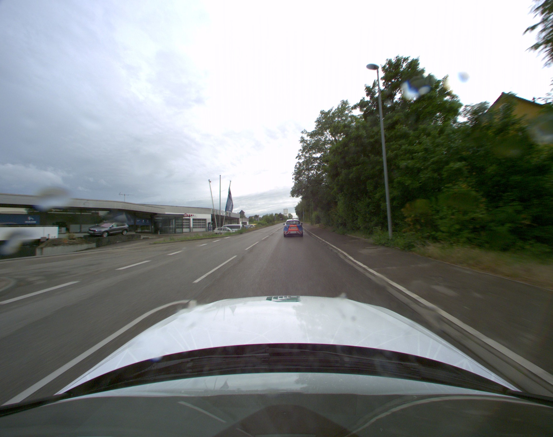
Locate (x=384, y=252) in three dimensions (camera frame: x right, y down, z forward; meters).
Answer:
(3.91, 1.32, 7.77)

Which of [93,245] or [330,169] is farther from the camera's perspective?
[93,245]

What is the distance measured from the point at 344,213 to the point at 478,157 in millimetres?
8532

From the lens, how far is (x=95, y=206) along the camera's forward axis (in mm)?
25441

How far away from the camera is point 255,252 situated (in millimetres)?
9666

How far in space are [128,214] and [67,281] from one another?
3645 centimetres

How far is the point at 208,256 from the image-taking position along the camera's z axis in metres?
8.92

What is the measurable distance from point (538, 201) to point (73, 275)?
1520 centimetres

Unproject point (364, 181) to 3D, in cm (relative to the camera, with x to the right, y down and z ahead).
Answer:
(522, -220, 1280)

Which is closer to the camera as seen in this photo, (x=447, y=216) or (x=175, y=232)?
(x=447, y=216)

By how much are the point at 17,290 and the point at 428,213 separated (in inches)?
500

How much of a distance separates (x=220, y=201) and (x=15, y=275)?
17.8m

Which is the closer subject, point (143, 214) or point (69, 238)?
point (69, 238)

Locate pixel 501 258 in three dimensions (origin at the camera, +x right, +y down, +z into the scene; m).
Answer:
(5.46, 1.02, 5.12)

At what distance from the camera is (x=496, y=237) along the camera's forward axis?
664cm

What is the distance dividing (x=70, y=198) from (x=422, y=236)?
33752 millimetres

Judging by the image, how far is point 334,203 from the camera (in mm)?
21609

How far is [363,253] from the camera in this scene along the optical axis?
8.03 metres

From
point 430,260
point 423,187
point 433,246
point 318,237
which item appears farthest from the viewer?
point 318,237

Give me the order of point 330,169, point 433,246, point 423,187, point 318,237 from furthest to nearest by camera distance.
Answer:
point 318,237
point 330,169
point 423,187
point 433,246

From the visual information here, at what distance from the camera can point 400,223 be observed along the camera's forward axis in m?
9.41

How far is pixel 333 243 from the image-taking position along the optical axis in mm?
11555

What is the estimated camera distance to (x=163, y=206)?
42115mm
